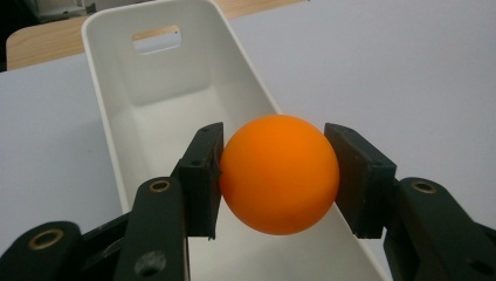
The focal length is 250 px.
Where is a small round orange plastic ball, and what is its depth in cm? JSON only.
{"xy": [280, 182], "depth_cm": 7.9}
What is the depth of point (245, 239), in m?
0.210
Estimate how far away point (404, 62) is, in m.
0.325
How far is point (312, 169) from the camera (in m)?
0.082
